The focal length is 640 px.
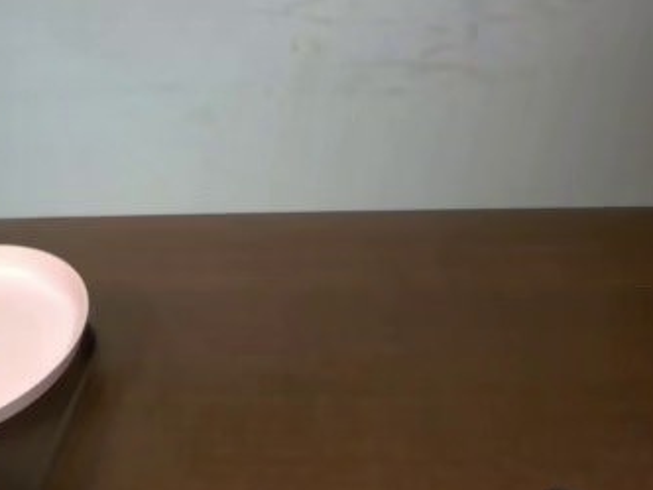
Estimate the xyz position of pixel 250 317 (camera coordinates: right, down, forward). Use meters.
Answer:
(-0.055, 0.052, 0.455)

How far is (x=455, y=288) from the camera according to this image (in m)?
0.501

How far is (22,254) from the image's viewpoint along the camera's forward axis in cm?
45.2

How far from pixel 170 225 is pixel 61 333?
0.695ft

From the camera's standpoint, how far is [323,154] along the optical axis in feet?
1.982

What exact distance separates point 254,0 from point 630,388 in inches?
15.74

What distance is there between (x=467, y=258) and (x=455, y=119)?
0.134 meters

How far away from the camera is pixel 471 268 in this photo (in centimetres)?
53.1

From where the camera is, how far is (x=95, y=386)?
1.239 ft

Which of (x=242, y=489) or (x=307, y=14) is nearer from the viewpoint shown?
(x=242, y=489)

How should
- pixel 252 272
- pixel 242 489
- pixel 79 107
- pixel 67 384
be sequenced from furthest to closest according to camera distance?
pixel 79 107 → pixel 252 272 → pixel 67 384 → pixel 242 489

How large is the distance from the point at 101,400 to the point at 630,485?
285 mm

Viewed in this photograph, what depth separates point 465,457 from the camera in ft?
1.119

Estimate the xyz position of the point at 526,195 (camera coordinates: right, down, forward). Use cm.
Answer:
(18.1, -4.4, 63.3)

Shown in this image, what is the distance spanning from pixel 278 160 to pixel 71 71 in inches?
8.04

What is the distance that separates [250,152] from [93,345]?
0.255 meters

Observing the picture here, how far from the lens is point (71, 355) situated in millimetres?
369

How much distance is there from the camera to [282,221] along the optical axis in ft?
1.995

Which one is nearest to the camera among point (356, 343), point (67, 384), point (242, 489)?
point (242, 489)

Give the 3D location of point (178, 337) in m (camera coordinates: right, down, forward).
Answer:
(-0.103, 0.064, 0.431)

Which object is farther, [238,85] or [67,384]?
[238,85]

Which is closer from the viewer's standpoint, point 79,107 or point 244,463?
point 244,463

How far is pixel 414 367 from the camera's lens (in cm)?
40.9
